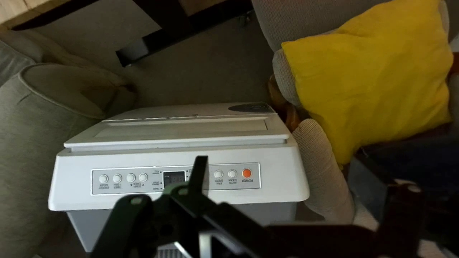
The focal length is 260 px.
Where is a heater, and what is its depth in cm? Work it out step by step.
Position in the image: (172, 157)
Opposite edges: (50, 189), (299, 153)
Apparent span = √((299 - 50)² + (189 - 153)²) = 252 px
Physical span ≈ 46.9 cm
Distance from the camera = focal length × physical span / apparent span = 260 × 46.9 / 252 = 48.4 cm
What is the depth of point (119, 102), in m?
1.169
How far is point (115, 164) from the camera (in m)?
0.492
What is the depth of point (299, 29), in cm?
87.2
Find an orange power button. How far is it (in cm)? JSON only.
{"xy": [246, 173], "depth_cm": 47.9}
